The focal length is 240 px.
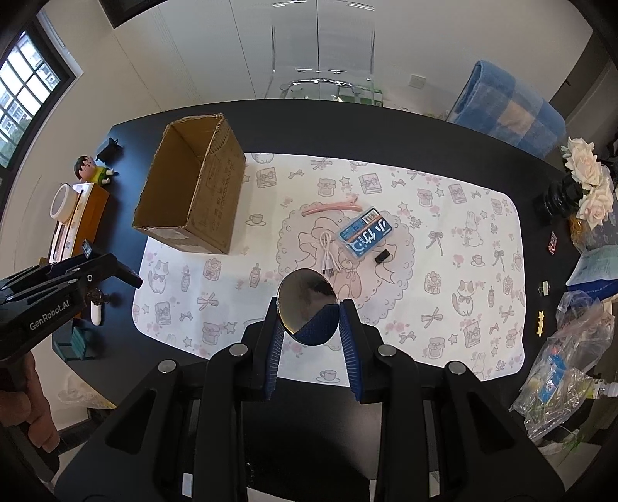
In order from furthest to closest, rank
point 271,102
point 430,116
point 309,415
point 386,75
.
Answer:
point 430,116, point 386,75, point 271,102, point 309,415

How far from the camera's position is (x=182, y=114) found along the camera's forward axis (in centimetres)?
50.6

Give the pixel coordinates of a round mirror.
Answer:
[307,307]

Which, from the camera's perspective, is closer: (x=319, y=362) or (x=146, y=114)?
(x=319, y=362)

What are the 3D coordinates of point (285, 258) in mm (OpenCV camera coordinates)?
(-39, 21, 379)

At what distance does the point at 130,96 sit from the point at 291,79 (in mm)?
1199

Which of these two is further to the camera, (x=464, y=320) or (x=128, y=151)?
(x=128, y=151)

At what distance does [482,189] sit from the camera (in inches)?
15.73

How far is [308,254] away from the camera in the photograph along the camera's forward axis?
1.242 ft

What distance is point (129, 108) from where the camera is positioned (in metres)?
1.09

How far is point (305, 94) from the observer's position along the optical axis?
1206 mm

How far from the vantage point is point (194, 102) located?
1354 mm

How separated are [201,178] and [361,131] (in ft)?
1.09

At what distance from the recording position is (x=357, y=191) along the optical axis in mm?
406

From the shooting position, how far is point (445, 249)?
36.9 centimetres

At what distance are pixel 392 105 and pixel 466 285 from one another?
1244 mm

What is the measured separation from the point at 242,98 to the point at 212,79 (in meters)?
0.25

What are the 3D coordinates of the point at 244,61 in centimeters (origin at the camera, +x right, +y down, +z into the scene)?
(-36.8, -104.5, 102.2)
